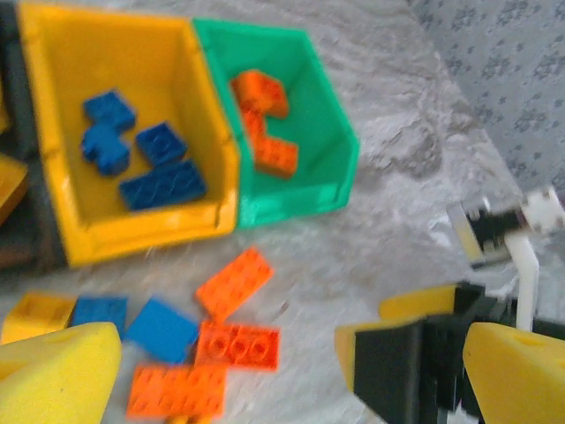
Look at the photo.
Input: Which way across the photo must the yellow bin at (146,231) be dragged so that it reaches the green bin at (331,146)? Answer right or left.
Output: Right.
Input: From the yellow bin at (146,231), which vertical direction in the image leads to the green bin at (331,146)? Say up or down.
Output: Up.
